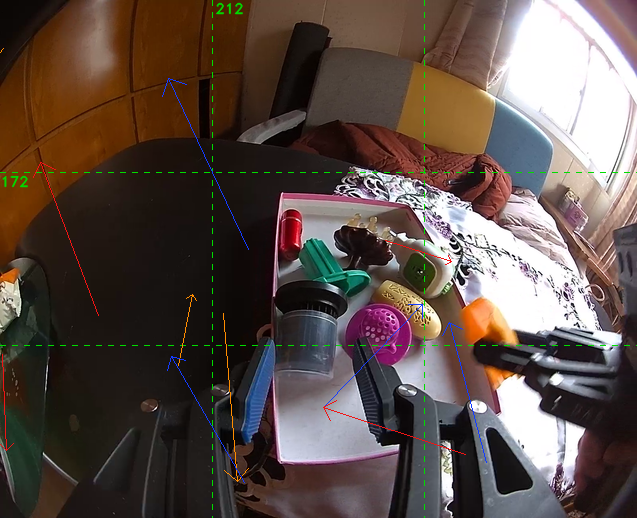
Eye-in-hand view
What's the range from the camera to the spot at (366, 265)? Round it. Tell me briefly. Maybe 10 inches.
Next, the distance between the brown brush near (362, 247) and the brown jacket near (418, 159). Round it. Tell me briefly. Roughly 25 inches.
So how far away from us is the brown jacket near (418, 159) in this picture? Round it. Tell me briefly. Around 27 inches.
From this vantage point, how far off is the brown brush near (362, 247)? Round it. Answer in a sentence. It's roughly 9 inches from the lens.
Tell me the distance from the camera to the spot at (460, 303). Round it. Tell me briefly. Roughly 9 inches from the viewpoint.
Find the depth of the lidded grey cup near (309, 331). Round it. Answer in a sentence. The camera is 7 inches from the lidded grey cup near (309, 331).
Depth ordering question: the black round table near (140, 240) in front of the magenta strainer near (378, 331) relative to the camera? No.
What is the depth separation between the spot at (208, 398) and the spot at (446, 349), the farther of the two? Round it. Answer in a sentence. Depth difference is 6 inches.
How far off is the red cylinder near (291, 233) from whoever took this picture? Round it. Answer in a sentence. It's roughly 10 inches from the lens.
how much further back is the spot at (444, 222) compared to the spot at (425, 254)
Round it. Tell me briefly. 6 inches behind.
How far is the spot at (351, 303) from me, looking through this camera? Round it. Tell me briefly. 9 inches or so.
